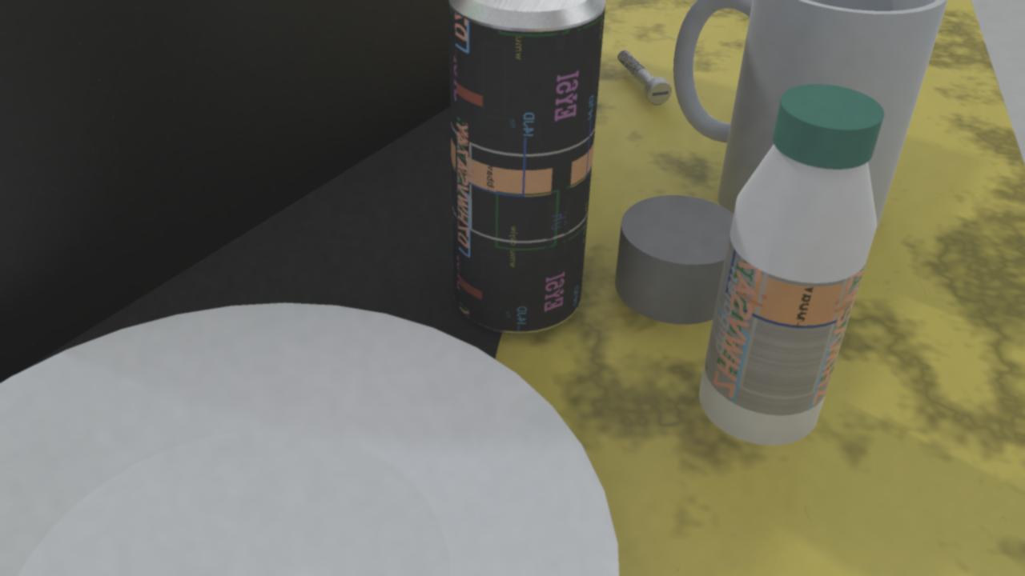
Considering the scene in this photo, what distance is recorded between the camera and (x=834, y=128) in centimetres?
27.1

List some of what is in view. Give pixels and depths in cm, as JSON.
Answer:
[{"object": "can", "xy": [522, 156], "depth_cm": 32.8}, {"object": "cylinder", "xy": [673, 258], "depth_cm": 37.7}]

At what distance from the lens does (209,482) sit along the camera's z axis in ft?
1.026

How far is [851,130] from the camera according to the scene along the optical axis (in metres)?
0.271

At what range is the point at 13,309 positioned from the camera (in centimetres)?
34.6

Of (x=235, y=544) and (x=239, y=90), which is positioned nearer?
(x=235, y=544)

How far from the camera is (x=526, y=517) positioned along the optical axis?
293 mm

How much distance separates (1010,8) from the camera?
2406 millimetres

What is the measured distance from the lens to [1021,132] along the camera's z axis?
1.871 metres

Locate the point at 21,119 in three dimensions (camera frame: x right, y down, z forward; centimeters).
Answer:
(-16.7, -5.7, 32.2)

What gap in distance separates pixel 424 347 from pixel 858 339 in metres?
0.178

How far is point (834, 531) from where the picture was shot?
12.19 inches

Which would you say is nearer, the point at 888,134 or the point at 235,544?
the point at 235,544

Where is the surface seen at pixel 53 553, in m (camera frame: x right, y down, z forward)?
(-0.140, 0.081, 0.289)

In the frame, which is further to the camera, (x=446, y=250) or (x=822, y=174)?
(x=446, y=250)

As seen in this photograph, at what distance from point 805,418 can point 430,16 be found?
28.7cm

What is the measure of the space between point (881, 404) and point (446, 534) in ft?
0.569

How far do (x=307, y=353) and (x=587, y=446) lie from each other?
0.107 meters
